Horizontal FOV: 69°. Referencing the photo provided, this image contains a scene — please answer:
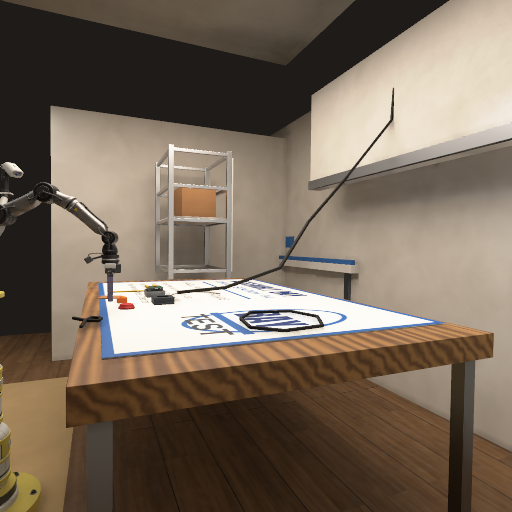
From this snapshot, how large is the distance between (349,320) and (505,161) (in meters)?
1.393

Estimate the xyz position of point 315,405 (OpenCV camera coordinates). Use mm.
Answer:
(401, 1007, 2489)

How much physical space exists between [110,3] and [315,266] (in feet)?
10.011

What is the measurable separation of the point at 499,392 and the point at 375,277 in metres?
1.126

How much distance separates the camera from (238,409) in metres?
2.416

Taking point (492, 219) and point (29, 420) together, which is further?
point (29, 420)

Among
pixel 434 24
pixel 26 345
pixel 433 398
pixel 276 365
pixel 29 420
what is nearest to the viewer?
pixel 276 365

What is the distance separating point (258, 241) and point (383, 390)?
2.028m

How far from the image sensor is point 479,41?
5.773 feet

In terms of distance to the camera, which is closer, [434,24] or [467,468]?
[467,468]

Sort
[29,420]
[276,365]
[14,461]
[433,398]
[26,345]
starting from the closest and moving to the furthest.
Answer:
[276,365] → [14,461] → [29,420] → [433,398] → [26,345]

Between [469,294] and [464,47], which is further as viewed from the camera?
[469,294]

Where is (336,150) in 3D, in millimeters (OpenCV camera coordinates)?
(612, -802, 2809)

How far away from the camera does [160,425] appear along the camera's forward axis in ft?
7.189

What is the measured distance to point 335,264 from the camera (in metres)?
3.244

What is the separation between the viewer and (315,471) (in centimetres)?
176.1

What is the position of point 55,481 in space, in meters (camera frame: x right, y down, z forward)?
(-0.899, 1.011, 1.656)

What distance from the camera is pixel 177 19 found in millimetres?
3577

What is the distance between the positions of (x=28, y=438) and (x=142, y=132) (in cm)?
272.3

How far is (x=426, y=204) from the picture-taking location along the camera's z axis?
2446mm

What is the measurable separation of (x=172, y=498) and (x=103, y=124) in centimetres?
314.9

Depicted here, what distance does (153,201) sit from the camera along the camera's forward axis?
367.3 cm

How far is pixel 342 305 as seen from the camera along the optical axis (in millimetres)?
1671
